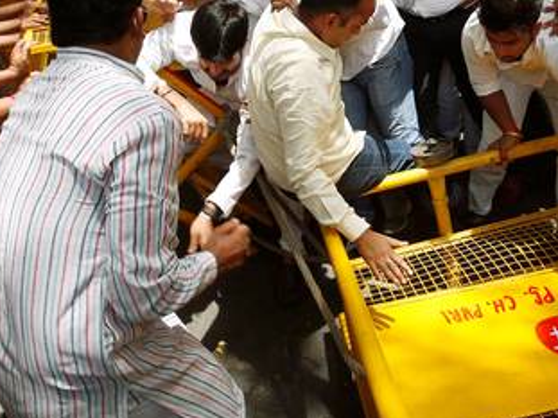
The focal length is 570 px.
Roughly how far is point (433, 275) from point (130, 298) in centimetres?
122

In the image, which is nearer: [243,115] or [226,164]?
[243,115]

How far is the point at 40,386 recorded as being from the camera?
4.91 ft

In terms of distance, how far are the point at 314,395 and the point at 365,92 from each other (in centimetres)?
159

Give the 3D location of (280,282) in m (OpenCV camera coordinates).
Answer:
(0.01, 0.40, 3.17)

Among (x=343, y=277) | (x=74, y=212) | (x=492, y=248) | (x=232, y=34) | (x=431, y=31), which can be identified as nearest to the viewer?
(x=74, y=212)

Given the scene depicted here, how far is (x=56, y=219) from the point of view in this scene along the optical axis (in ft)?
4.56

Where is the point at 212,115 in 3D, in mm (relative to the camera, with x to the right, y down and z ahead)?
(-369, -523, 3151)

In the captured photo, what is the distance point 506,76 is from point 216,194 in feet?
4.95

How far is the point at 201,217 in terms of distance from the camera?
254cm

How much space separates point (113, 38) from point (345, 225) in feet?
3.38

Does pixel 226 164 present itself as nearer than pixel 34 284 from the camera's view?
No

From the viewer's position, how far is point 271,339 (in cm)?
301

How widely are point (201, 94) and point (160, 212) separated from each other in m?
1.89

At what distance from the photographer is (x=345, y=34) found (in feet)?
7.42

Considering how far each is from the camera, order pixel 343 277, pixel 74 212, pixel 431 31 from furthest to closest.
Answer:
pixel 431 31 > pixel 343 277 > pixel 74 212

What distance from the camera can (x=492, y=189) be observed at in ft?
10.3

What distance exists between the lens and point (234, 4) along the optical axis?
273 centimetres

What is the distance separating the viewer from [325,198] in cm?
211

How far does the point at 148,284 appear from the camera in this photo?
144 cm

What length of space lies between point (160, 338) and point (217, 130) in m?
1.61

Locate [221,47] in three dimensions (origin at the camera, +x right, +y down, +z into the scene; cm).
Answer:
(-27, -77, 269)

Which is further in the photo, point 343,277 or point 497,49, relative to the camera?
point 497,49
